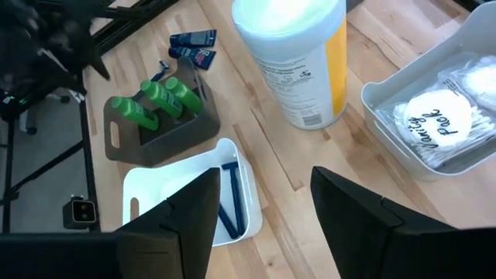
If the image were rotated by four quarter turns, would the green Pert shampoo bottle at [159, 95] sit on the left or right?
left

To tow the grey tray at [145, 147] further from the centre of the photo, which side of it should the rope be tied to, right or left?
left

